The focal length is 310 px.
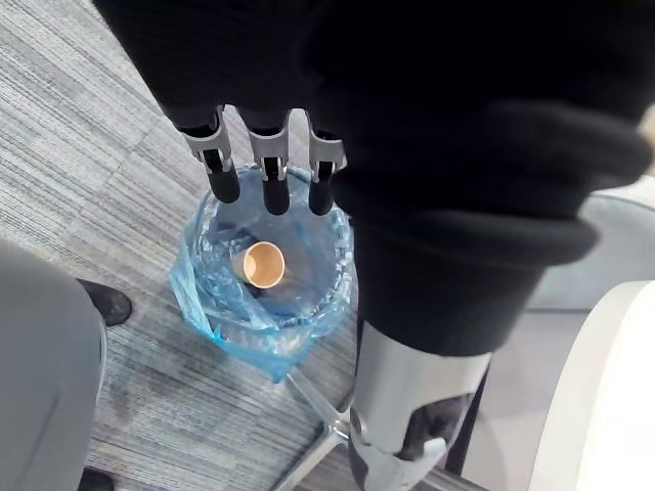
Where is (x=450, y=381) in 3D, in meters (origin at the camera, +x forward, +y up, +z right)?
(0.077, -0.031, 0.029)

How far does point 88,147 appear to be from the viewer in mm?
508

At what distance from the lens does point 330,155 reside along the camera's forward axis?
13.3 centimetres

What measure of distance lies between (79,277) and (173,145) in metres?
0.273

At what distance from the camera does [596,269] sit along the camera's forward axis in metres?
0.580

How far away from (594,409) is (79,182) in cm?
67.4

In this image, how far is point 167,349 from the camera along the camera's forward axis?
21.95 inches

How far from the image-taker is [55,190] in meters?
0.484

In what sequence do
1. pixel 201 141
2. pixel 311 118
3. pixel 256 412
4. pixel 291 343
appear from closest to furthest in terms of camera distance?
1. pixel 311 118
2. pixel 201 141
3. pixel 291 343
4. pixel 256 412

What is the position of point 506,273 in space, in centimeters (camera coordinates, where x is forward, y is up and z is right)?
(5.9, -0.4, 3.2)

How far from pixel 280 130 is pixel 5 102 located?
1.947 ft

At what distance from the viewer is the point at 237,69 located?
0.215 feet

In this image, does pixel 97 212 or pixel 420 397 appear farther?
pixel 97 212

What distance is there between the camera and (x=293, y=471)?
65.2cm

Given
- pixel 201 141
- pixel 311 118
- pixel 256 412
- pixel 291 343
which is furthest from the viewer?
pixel 256 412

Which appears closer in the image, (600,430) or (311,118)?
(311,118)

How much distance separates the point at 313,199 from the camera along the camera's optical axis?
0.165 meters

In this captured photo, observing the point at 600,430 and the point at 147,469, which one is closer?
the point at 600,430

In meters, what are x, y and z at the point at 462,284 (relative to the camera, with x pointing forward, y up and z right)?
(0.061, -0.006, 0.025)

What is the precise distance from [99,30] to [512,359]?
4.093 ft

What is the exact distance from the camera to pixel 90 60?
0.515 m

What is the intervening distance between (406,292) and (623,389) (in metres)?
0.194

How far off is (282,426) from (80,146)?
64.0 cm
